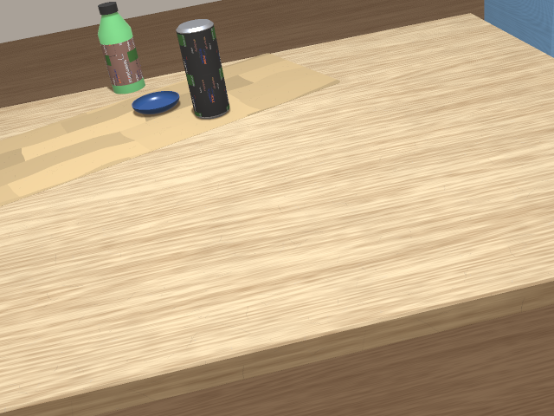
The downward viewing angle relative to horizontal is 30°.
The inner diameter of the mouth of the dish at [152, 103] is 7 centimetres.
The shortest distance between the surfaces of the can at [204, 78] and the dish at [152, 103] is 4 centimetres.
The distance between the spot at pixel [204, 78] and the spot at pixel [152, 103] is 15 centimetres.
